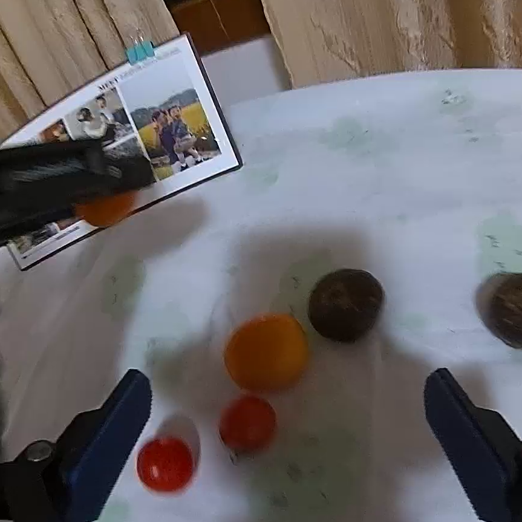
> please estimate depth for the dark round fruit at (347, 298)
179mm.
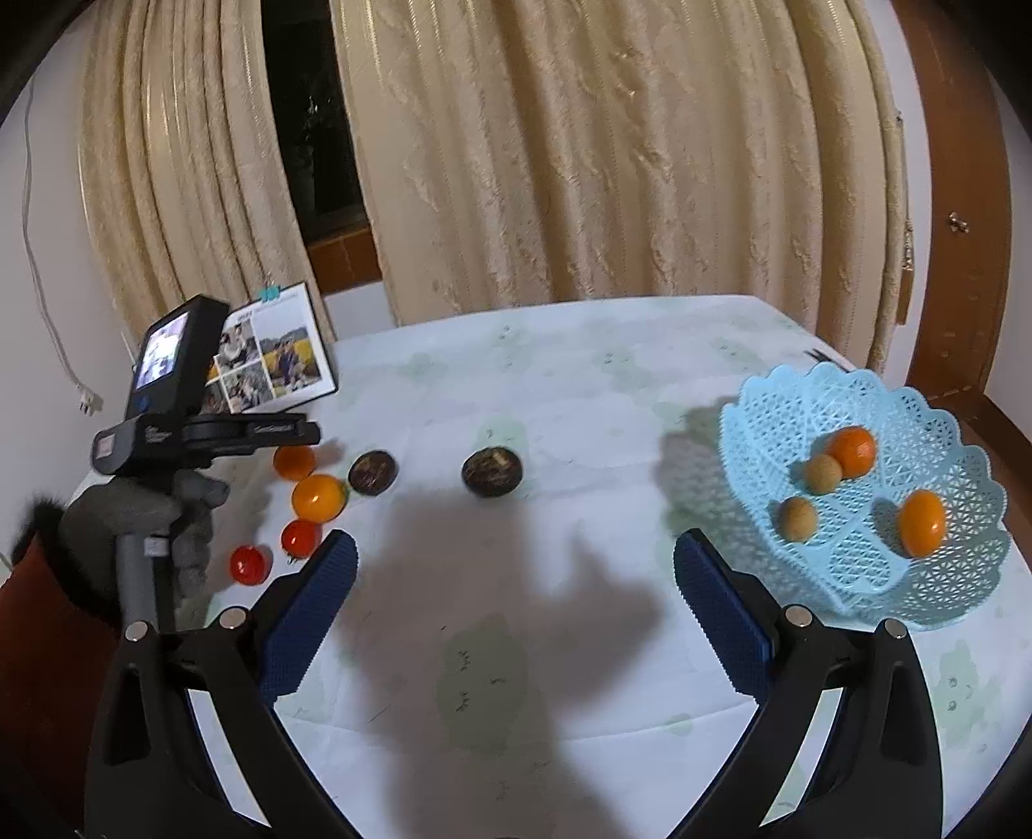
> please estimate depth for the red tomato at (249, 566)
211mm.
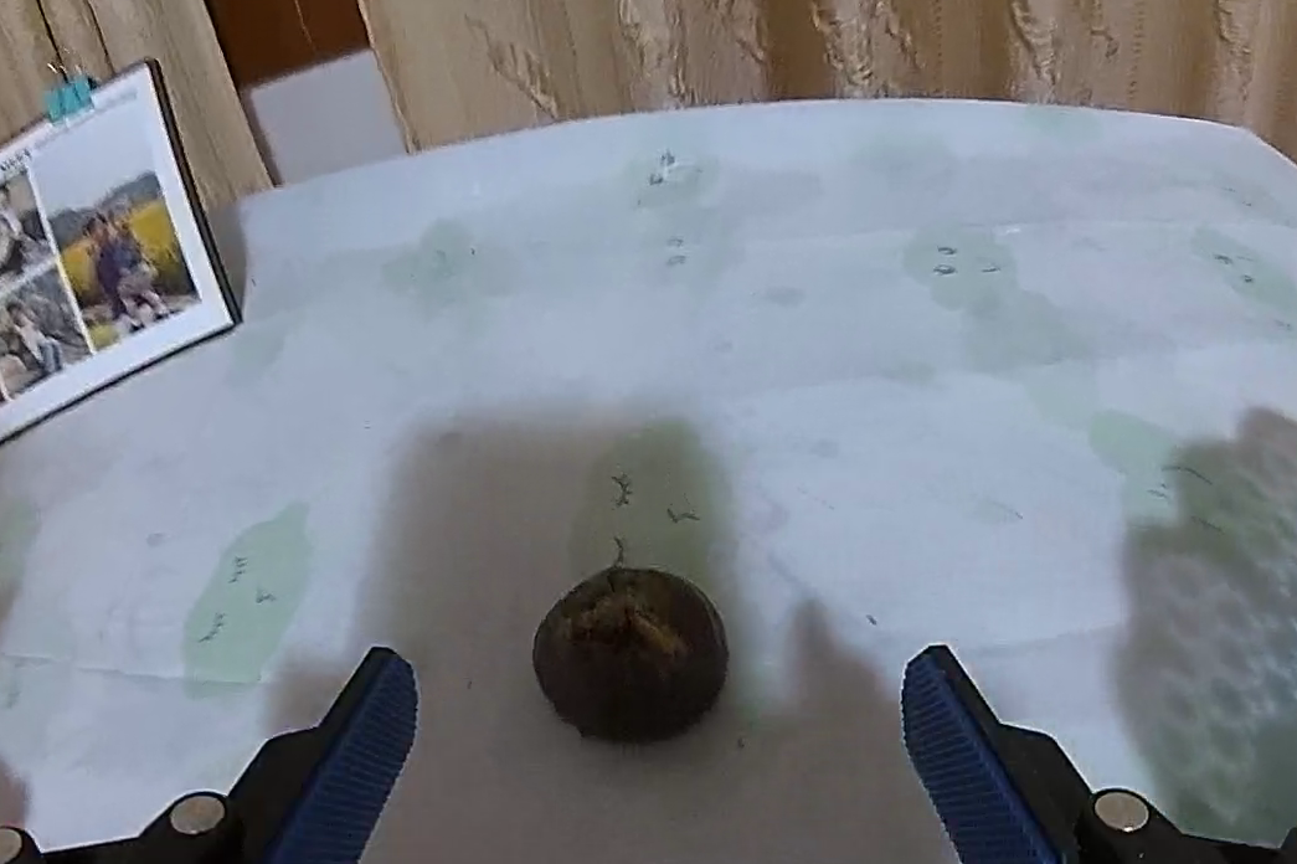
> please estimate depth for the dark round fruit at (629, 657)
148mm.
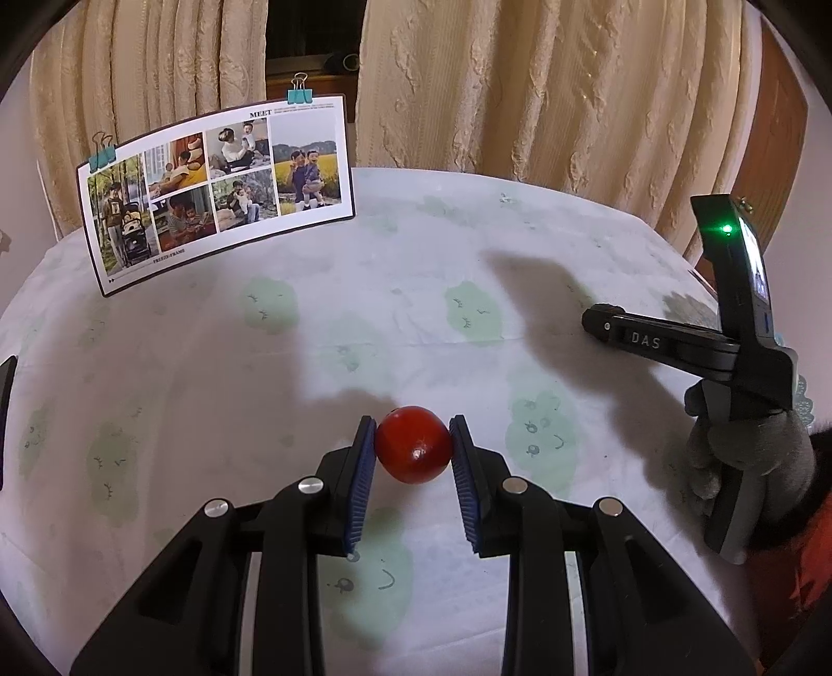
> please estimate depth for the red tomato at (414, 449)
105mm.
